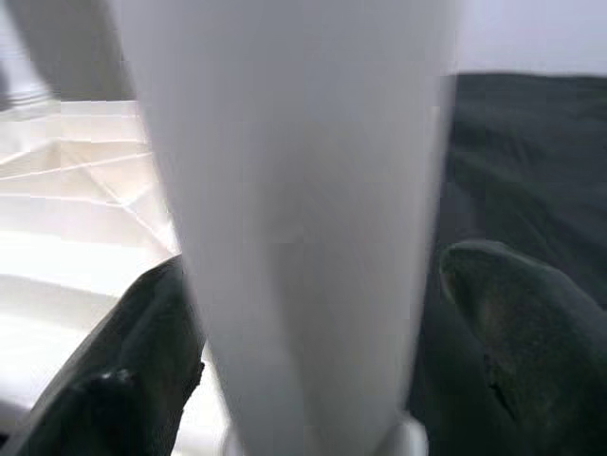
real distance the spot at pixel (133, 311) to the spot at pixel (472, 292): 6.8 centimeters
the spot at pixel (543, 342) depth: 6.4 centimeters
the spot at pixel (262, 374) to the spot at pixel (542, 365) straight line: 4.7 centimeters
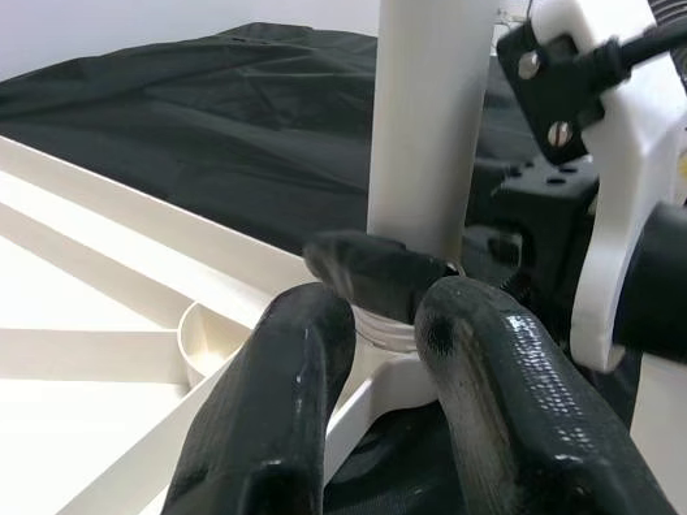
real distance the spot at pixel (51, 403) to the spot at pixel (190, 249): 10.3 centimeters
the spot at pixel (169, 219) depth: 28.5 centimeters
the spot at pixel (169, 219) to the spot at pixel (272, 200) straight line: 11.1 centimeters
